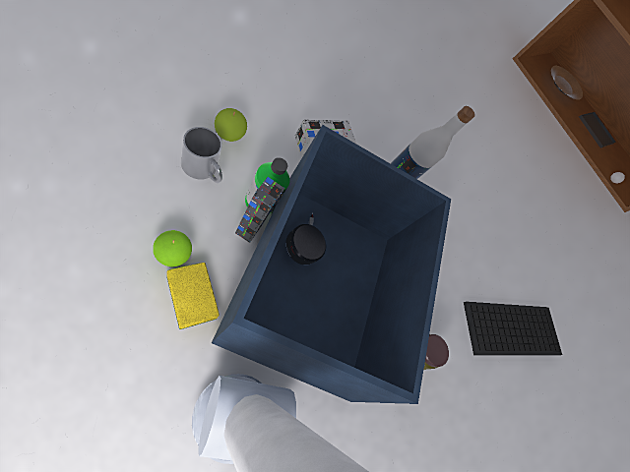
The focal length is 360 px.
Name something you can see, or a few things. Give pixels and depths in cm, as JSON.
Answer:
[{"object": "can", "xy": [305, 244], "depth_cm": 76.1}, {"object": "bottle", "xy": [431, 146], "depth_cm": 79.7}, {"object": "mug", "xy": [205, 147], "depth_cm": 79.5}, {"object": "keyboard", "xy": [511, 329], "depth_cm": 93.4}]

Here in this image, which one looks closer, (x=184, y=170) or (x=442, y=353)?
(x=442, y=353)

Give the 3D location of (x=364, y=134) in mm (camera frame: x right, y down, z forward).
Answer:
(141, -290, 1028)

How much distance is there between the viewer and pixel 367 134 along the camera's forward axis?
1033mm

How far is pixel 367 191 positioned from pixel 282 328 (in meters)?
0.339

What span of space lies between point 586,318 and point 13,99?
1.540 m

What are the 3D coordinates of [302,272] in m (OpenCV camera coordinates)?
(-0.027, 0.080, 0.787)

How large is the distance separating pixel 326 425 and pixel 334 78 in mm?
913

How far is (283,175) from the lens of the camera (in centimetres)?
70.3

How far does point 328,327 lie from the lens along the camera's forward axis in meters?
0.761

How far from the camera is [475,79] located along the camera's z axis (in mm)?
1369

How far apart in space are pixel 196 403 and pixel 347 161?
518 millimetres

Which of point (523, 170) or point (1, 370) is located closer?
point (1, 370)

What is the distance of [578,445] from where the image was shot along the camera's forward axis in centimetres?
89.5

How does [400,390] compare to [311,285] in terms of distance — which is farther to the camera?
[311,285]

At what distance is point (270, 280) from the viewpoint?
29.61 inches

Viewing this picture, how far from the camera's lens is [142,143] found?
0.764 metres

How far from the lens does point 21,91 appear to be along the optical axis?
2.327 feet
